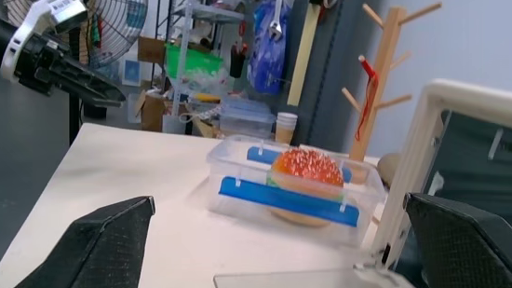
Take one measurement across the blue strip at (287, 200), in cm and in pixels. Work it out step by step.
Real size ≈ 15.9 cm
Endpoints: (222, 184), (357, 217)
Size in pixels = √((357 − 222)² + (217 − 184)²) = 139 px
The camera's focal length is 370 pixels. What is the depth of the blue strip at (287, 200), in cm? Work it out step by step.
Distance = focal length × real size ÷ size in pixels = 370 × 15.9 ÷ 139 = 42.3 cm
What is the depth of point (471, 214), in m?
0.076
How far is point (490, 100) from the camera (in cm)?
23.2
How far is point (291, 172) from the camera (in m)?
0.440
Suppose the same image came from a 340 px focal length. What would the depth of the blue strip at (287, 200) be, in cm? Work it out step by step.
Distance = focal length × real size ÷ size in pixels = 340 × 15.9 ÷ 139 = 38.9 cm
